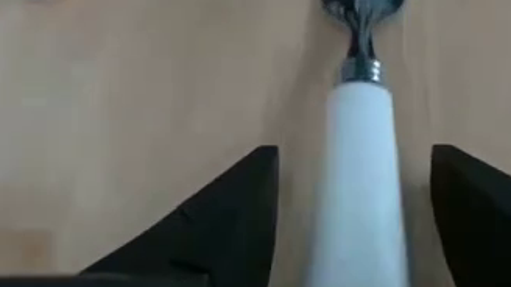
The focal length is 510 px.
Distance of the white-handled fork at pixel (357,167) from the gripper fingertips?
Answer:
0.014 meters.
